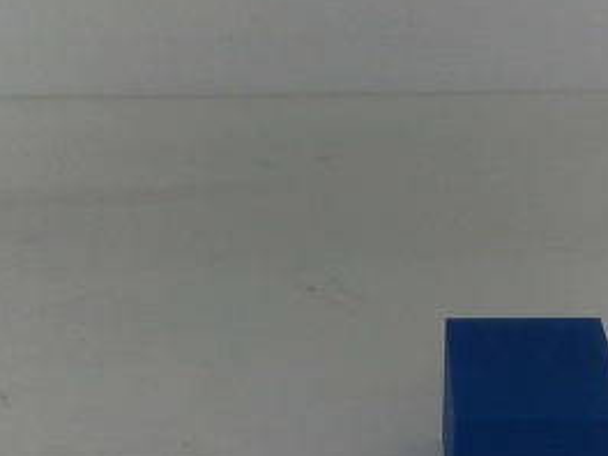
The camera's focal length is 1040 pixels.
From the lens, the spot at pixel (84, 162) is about 57.3 cm away.
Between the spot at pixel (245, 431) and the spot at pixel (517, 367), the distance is 10.7 cm.
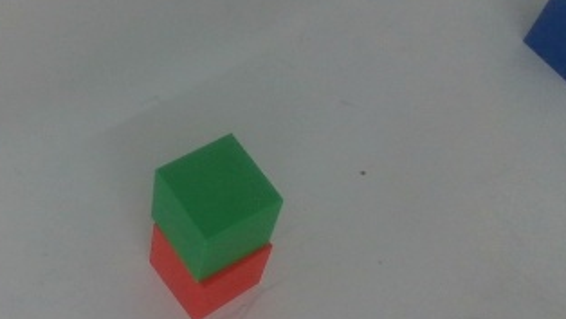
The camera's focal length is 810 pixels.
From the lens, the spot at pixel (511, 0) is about 69.0 cm away.
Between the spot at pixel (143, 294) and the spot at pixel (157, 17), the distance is 24.0 cm.
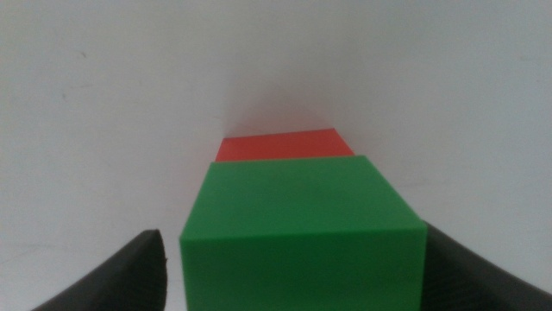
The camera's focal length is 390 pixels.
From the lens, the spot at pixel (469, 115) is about 17.0 cm away.
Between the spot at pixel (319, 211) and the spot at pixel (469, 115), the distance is 10.9 cm.
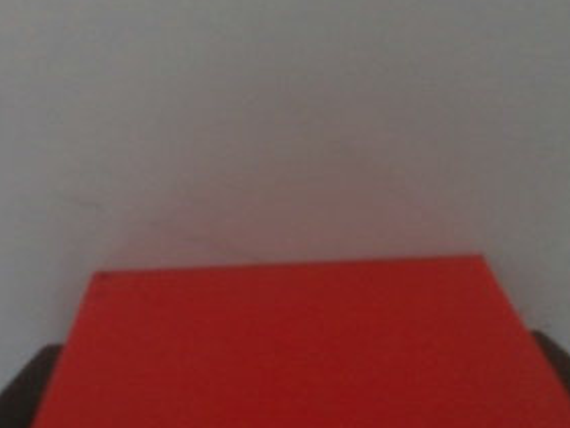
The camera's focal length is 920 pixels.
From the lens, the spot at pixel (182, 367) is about 9.6 cm away.
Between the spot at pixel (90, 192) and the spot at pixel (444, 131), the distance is 4.5 cm.
